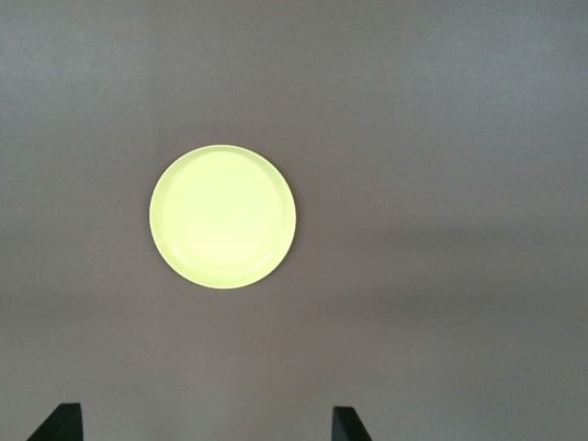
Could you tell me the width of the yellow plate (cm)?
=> 18.6 centimetres.
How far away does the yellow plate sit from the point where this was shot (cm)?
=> 54.8 centimetres.
